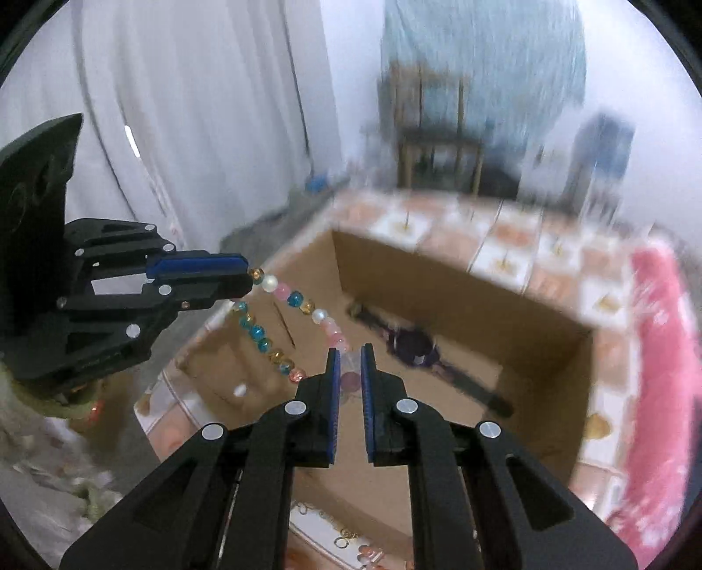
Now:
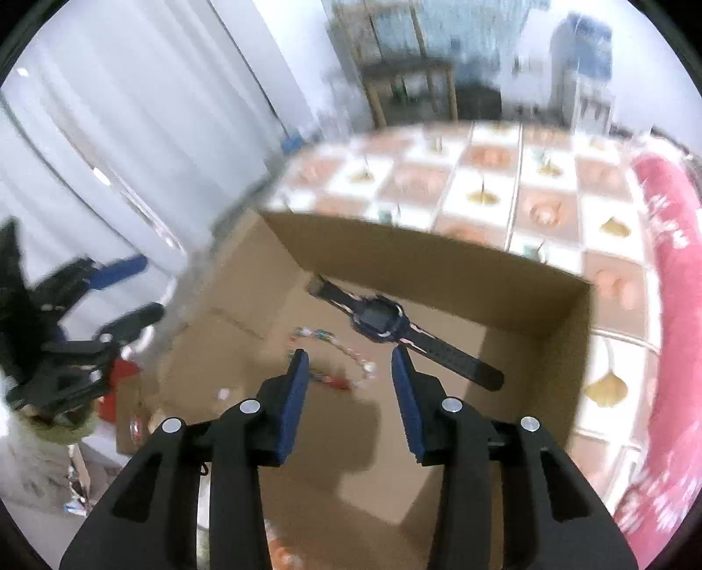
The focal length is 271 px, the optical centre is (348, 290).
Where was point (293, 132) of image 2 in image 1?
[321, 173]
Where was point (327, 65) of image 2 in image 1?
[369, 117]
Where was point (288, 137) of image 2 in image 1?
[313, 176]
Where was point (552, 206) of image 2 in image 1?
[559, 281]
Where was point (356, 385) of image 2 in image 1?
hidden
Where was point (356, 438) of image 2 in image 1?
hidden
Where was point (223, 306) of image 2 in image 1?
[280, 302]
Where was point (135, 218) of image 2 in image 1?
[154, 205]
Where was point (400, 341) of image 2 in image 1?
[429, 369]
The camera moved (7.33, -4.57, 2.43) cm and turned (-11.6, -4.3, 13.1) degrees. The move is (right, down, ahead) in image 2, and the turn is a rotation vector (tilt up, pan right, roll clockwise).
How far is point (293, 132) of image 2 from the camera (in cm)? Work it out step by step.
Same point in image 1: (321, 173)
Lens distortion: too large to triangulate
Depth ~ 148.8 cm
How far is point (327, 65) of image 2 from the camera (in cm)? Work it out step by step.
Same point in image 1: (369, 117)
Lens distortion: too large to triangulate
Depth ~ 123.5 cm
